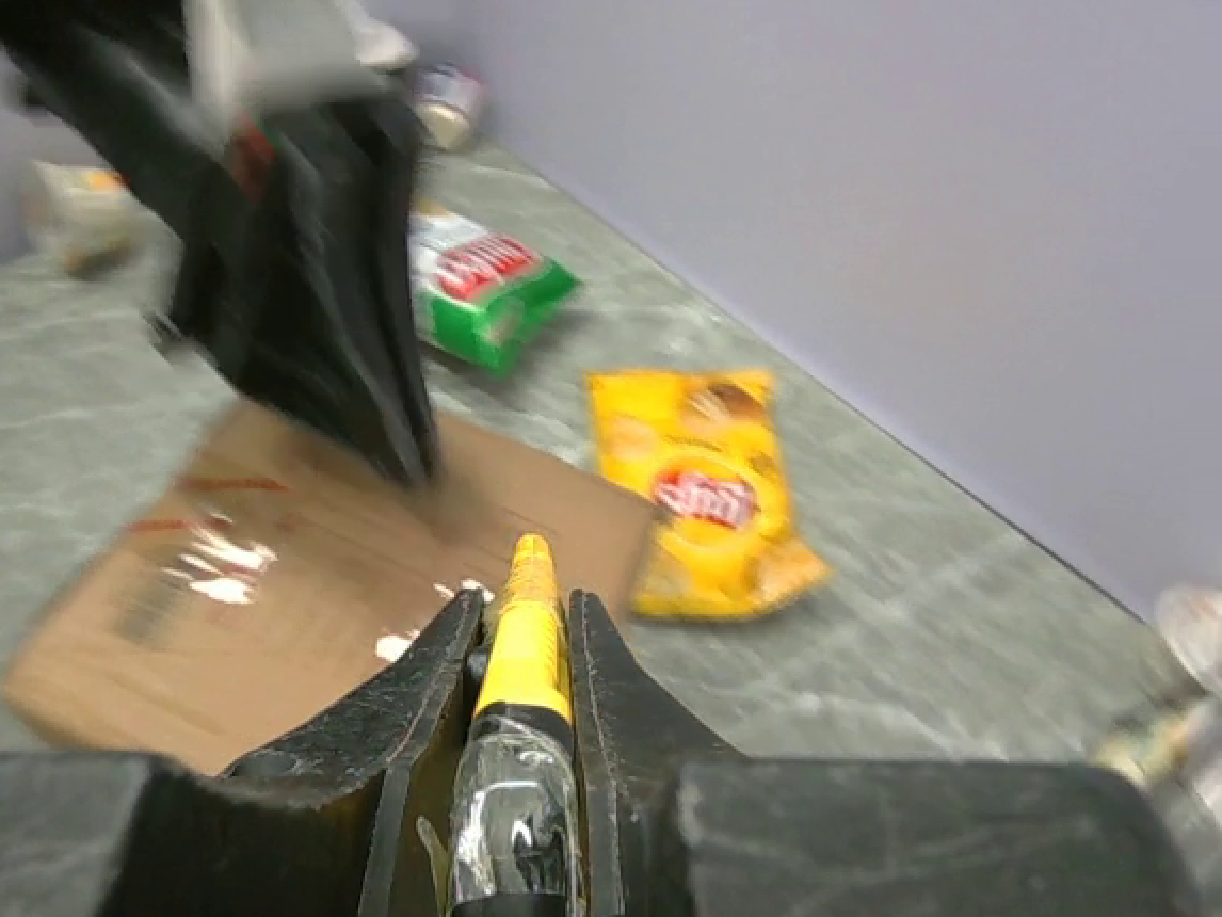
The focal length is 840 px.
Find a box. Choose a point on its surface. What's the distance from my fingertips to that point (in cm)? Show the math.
Where the fingertips would meet: pixel (525, 611), depth ≈ 14.9 cm
Box: pixel (276, 574), depth ≈ 31.1 cm
Ahead = object depth − fingertip depth = 31.1 − 14.9 = 16.2 cm
Right of the fingertips ≈ -9.9 cm
Down from the fingertips ≈ 0.7 cm
Total distance = √(ahead² + right² + down²) = √(16.2² + (-9.9)² + 0.7²) = 19.0 cm
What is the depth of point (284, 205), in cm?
23.1
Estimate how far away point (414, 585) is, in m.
0.317
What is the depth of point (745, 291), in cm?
80.9
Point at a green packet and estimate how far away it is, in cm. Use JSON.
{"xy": [485, 288], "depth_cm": 67.0}
